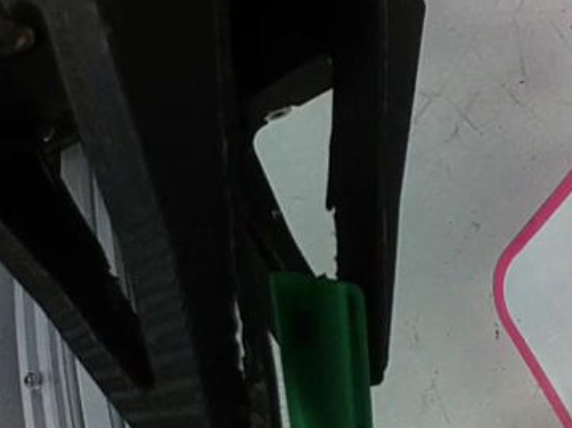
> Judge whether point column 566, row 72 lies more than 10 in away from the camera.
Yes
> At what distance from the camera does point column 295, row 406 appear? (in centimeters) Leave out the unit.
8.4
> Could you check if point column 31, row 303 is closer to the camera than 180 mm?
No
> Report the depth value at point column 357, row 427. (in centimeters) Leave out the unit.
8.8
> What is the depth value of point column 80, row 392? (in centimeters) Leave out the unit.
31.7
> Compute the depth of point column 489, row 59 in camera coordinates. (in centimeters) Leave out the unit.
33.8
